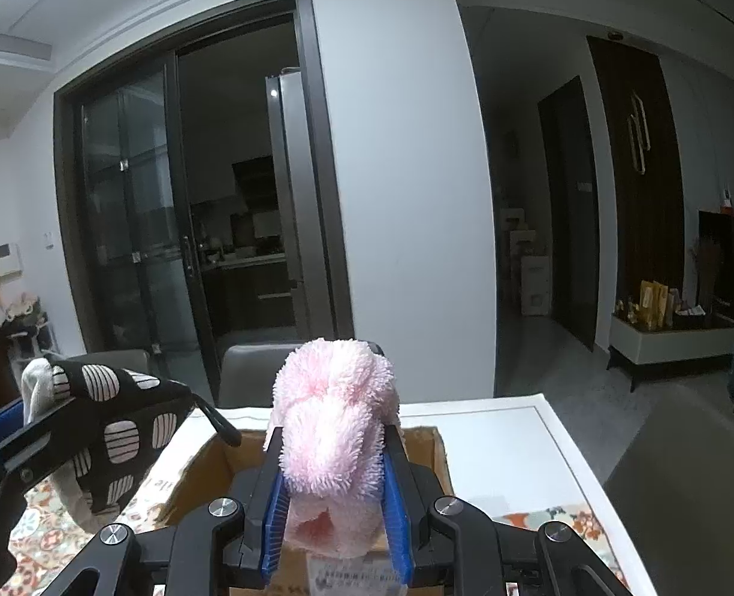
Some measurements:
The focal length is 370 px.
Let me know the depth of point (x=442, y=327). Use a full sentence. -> Point (x=442, y=327) sits 148.0 centimetres from the camera.
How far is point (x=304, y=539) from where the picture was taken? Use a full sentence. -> The distance between the lens and point (x=304, y=539) is 10.8 centimetres.
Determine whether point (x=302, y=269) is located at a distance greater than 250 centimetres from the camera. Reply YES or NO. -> NO
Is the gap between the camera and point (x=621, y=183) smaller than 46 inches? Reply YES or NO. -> NO
